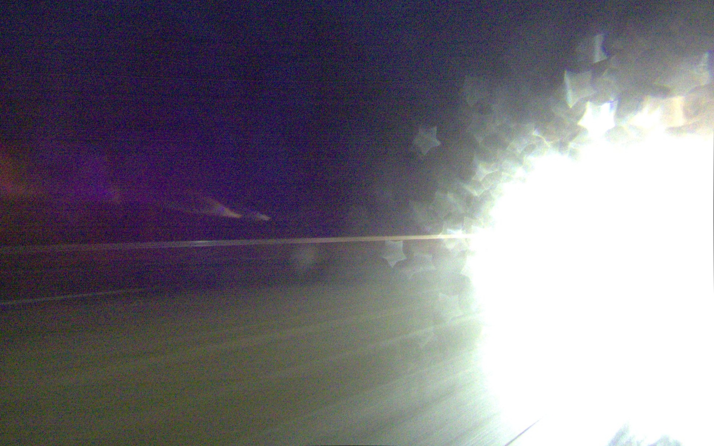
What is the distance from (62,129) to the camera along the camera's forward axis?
29030 mm

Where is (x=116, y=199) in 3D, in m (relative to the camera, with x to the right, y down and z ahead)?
(-19.53, -1.58, 30.63)

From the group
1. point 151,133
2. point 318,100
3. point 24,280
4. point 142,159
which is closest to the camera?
point 318,100

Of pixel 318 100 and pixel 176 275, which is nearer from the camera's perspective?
pixel 318 100

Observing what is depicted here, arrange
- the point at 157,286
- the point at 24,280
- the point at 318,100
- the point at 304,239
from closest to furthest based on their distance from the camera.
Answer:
the point at 318,100 < the point at 157,286 < the point at 24,280 < the point at 304,239

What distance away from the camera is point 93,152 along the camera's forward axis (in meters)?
35.4

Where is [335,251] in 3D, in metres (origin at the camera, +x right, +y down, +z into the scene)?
(-0.96, 1.79, 20.85)

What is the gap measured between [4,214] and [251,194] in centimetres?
1764

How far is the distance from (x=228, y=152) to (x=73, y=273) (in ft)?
89.5

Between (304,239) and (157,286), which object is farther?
(304,239)

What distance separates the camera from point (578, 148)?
66.4 meters

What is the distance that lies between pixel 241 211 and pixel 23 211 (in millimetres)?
16281

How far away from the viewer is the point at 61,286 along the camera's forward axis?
839 centimetres

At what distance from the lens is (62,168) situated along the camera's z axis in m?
29.5

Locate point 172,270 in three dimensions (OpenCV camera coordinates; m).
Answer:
(-5.54, 1.54, 11.40)

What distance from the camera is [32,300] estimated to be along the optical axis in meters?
6.65

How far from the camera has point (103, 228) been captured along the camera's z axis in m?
35.9

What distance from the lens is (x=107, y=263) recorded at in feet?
46.9

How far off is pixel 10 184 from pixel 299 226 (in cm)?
1889

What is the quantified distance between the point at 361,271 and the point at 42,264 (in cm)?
1445

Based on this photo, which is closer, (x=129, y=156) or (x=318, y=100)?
(x=318, y=100)

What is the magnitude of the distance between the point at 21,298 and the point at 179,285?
8.68 ft

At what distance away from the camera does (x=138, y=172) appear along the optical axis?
2771 cm
